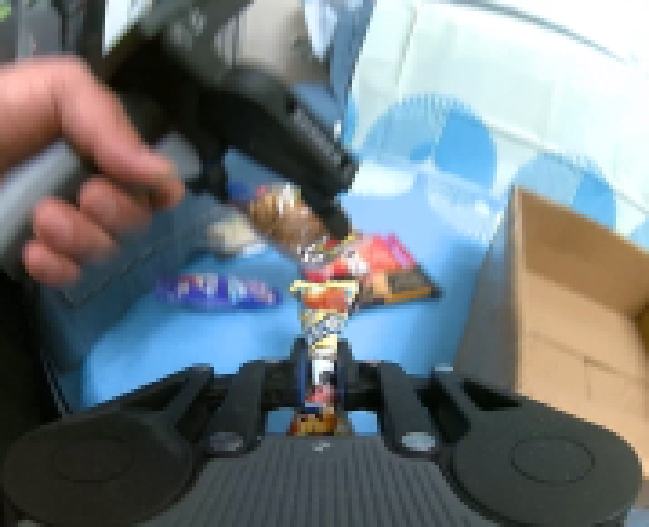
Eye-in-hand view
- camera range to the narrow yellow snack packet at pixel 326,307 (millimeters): 154
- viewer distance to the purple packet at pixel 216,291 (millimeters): 294
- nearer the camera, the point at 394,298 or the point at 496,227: point at 394,298
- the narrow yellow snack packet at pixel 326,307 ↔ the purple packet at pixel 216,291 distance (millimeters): 173
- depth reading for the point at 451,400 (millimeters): 73
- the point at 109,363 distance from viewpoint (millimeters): 213
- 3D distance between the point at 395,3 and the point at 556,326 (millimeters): 686
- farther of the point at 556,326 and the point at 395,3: point at 395,3
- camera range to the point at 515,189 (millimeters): 320
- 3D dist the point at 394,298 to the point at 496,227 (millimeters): 325
